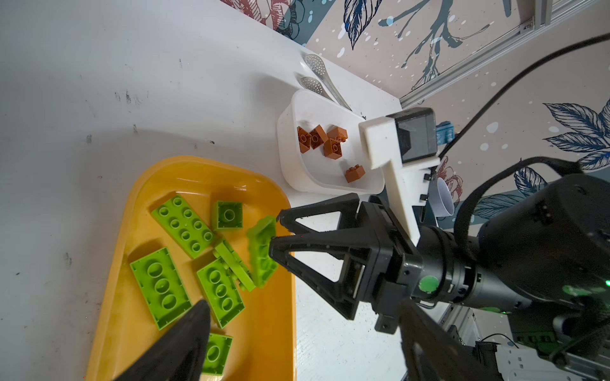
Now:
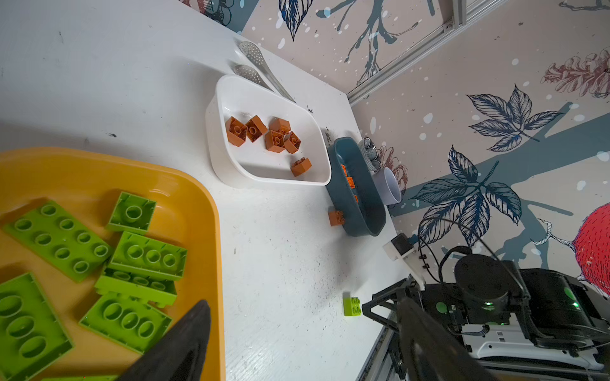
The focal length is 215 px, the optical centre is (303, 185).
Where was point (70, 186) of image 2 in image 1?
[190, 184]
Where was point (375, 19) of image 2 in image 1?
[440, 24]
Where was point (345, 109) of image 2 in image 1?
hidden
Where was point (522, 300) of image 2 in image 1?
moved
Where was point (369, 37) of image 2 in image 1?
[430, 42]
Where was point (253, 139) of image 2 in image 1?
[314, 146]
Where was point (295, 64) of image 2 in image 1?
[351, 71]
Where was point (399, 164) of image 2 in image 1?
[453, 174]
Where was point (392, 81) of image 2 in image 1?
[452, 86]
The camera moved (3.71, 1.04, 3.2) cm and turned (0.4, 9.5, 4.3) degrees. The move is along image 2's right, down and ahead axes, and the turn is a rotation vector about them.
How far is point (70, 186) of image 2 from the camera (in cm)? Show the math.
Match in image 1: (190, 184)
Lens distortion: small
Corrected for the turn = (190, 184) rotated by (-0.4, -9.5, -4.3) degrees = (140, 196)
Shift in x = 140 − 70 = 70 px
Pixels from centre = 140 − 303 = -163 px
Depth = (focal length × move right − pixels from centre × move ahead) / shift = (215 × 3.71 − (-163) × 3.2) / 70 = (797.65 − (-521.6)) / 70 = 1319.25 / 70 = 18.8 cm
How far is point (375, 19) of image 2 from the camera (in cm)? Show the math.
Match in image 1: (440, 24)
Lens distortion: small, but non-square pixels can throw off triangulation
Estimated depth ≈ 61.3 cm
